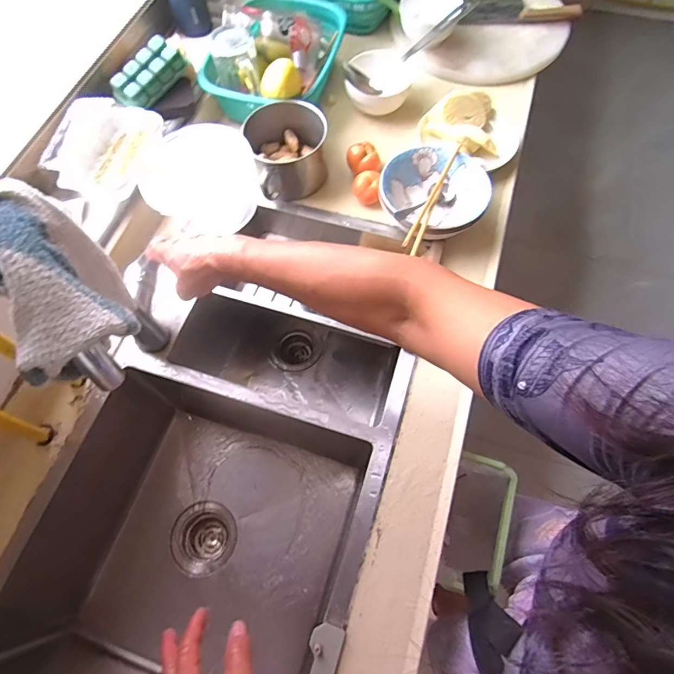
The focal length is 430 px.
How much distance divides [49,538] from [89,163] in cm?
57.4

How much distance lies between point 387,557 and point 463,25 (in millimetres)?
1045

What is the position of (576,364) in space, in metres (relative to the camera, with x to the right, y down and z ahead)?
(0.117, 0.014, 0.209)

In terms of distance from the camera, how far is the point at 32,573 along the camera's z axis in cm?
60.8

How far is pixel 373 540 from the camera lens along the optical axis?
1.761 feet

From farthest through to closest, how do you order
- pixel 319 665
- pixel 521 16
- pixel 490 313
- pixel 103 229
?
pixel 521 16 → pixel 103 229 → pixel 319 665 → pixel 490 313

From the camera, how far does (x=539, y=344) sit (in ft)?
0.752

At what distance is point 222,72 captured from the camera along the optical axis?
0.791m

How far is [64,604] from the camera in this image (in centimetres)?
63.1

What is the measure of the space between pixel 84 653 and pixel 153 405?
1.209 ft

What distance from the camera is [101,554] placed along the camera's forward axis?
67.5 centimetres

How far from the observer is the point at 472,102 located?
0.795 meters

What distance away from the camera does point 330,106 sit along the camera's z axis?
876mm

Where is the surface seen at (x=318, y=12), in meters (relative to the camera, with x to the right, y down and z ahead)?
(-0.038, -0.651, 0.861)

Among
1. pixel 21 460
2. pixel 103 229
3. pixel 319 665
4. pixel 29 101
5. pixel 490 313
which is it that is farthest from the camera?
pixel 29 101

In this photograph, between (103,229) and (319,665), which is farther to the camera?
(103,229)

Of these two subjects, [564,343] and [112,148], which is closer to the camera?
[564,343]

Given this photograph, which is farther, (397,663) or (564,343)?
(397,663)

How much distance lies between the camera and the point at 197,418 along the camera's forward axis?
2.631 feet

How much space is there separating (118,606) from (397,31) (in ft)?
4.022

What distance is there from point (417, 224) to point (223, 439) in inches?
20.01

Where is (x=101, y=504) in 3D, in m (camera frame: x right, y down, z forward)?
(-0.374, 0.266, 0.682)

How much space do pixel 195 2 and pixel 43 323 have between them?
84.6cm
